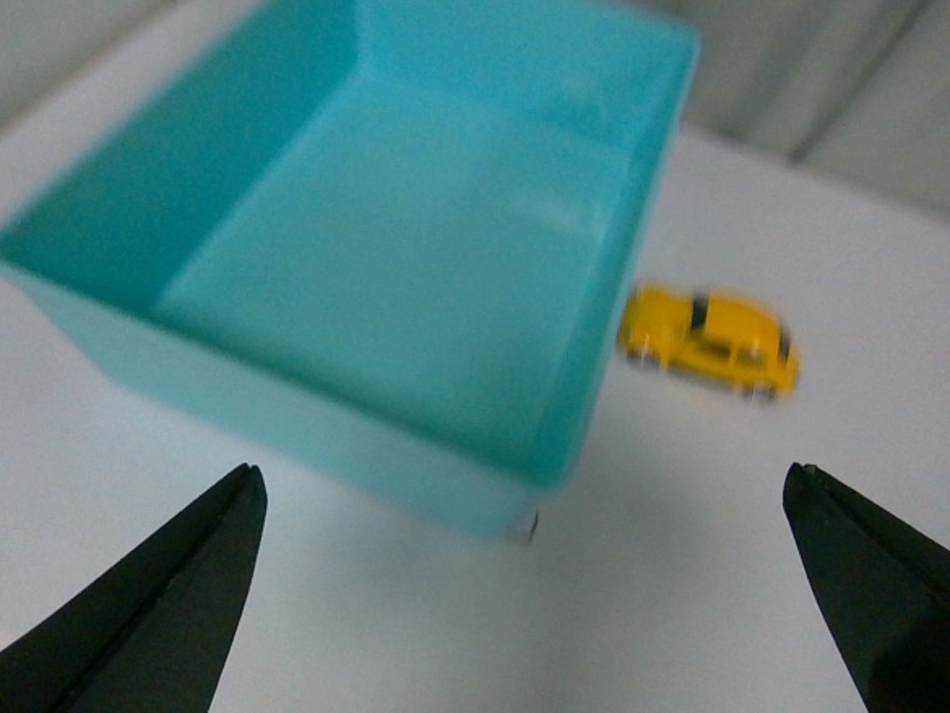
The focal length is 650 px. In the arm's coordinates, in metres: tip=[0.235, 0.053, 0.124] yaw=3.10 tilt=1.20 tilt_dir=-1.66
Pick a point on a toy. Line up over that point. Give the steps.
Toy: at (710, 340)
Going straight down, the gripper lands at: (408, 704)
Offset right in the image ≈ 0.152 m
Offset up in the image ≈ 0.171 m
Image right, in the arm's axes = (cos(yaw), sin(yaw)) = (cos(3.10), sin(3.10)) = (-0.999, 0.042)
Image up, in the arm's axes = (-sin(yaw), cos(yaw)) = (-0.042, -0.999)
Move = offset right × image right + offset up × image up = 0.152 × (-0.999, 0.042) + 0.171 × (-0.042, -0.999) = (-0.159, -0.164) m
Target = tip + move = (0.235, 0.053) + (-0.159, -0.164) = (0.076, -0.111) m
Distance to move = √((-0.159)² + (-0.164)²) = 0.228 m
Lined up already (within 0.02 m)? 0.228 ≥ 0.02, so no
